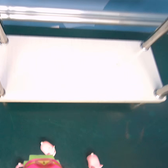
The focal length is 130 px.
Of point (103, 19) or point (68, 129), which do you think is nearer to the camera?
point (68, 129)

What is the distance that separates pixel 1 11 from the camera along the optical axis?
15.00 inches

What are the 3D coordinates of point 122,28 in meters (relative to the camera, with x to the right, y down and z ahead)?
(0.127, -0.187, 0.597)

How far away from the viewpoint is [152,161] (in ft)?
1.524

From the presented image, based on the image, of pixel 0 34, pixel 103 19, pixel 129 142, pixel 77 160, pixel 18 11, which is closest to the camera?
pixel 0 34

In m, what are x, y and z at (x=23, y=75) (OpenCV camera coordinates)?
(-0.167, -0.024, 0.344)

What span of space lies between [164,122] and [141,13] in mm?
347

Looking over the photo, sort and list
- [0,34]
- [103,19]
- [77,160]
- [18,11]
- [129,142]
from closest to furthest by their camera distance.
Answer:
1. [0,34]
2. [77,160]
3. [18,11]
4. [129,142]
5. [103,19]

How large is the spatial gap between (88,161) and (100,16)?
0.424 metres

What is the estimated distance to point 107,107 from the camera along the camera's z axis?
1.573 ft

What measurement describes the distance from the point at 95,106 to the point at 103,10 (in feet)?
1.023

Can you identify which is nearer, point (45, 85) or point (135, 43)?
point (45, 85)

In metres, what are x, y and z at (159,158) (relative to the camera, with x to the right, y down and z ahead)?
(0.216, 0.213, 0.478)

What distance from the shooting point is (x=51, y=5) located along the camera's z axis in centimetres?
46.5

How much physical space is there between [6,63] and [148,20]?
0.489 meters

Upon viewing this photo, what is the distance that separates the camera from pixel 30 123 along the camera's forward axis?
36.0 centimetres

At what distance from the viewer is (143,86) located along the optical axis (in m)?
0.474

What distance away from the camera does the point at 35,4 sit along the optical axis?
1.458ft

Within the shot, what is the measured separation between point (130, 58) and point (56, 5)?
0.948 feet

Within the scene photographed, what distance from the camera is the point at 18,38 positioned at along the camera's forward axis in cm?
38.2

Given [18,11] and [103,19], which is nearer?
[18,11]

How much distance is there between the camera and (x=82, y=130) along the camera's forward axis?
1.360ft

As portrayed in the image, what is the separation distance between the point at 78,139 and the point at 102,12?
0.391 metres
